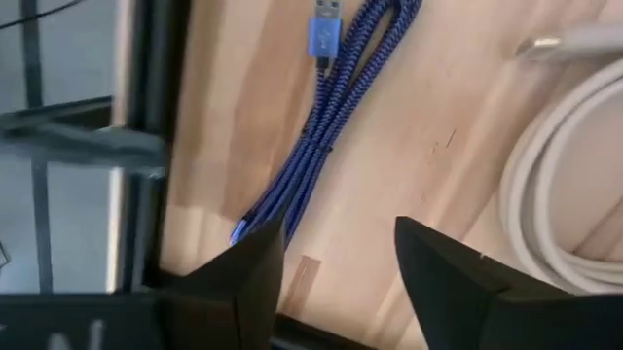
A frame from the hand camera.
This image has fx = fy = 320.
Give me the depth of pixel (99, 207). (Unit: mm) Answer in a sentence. Pixel (99, 207) appears at a camera distance of 202mm.
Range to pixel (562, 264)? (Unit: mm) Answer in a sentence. Pixel (562, 264) is at a depth of 150mm.
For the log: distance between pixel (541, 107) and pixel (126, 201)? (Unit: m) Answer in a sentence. The vector from pixel (541, 107) to pixel (126, 201) has a length of 0.225m.
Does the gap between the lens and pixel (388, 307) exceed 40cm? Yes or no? No.
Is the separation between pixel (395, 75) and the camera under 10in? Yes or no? Yes.
